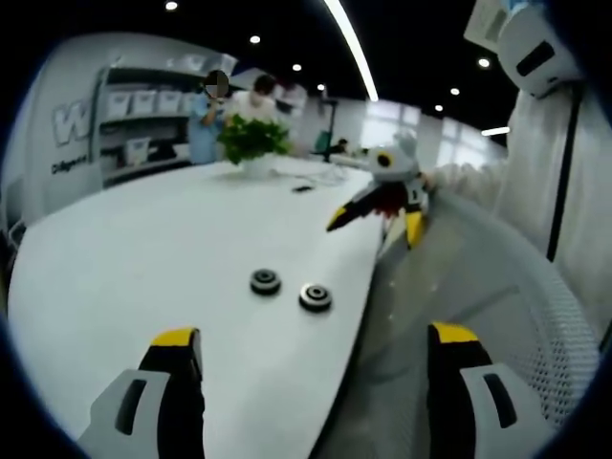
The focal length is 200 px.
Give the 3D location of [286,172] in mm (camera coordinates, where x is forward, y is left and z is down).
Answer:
(1143, 144, -361)

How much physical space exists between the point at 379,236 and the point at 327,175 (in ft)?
2.739

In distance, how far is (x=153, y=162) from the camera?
5.516 feet

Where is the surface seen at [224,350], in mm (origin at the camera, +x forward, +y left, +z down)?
(178, 92, 123)

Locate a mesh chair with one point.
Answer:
(535, 316)

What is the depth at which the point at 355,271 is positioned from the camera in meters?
0.349

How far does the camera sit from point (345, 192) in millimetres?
883

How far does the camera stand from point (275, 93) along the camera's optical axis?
11.034 ft

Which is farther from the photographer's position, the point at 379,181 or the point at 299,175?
the point at 299,175

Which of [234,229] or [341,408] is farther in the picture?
[234,229]

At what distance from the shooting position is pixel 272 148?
837 millimetres

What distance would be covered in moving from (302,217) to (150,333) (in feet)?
1.454

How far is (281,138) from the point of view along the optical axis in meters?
0.843

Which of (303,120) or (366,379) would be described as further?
(303,120)

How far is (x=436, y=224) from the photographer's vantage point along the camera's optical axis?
0.893ft

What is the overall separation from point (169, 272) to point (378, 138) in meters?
5.187

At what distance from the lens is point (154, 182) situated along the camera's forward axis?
730 millimetres

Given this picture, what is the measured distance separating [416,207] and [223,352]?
1.073 ft
